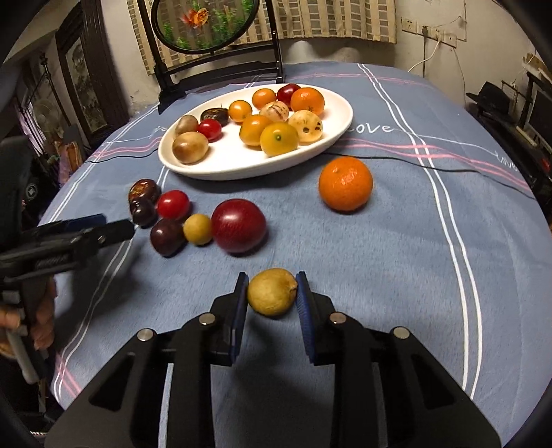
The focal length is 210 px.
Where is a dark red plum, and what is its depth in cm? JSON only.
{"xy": [239, 226], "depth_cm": 13.7}
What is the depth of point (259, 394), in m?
0.093
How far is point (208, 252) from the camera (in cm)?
16.1
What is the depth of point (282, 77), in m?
0.407
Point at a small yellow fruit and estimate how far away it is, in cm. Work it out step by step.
Position in the image: (197, 229)
Endpoints: (196, 213), (198, 246)
Apparent size = sqrt((198 - 196)**2 + (246 - 213)**2) = 33 px
True size ~ 2.5 cm
Distance = focal length * true size / apparent size = 210 * 2.5 / 33 = 15.9 cm
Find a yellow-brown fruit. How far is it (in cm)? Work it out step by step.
Position in the image: (272, 292)
Endpoints: (269, 317), (275, 267)
Apparent size = sqrt((275 - 269)**2 + (317 - 267)**2) = 50 px
True size ~ 2.8 cm
Distance = focal length * true size / apparent size = 210 * 2.8 / 50 = 11.8 cm
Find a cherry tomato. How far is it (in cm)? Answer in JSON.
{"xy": [173, 204], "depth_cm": 17.7}
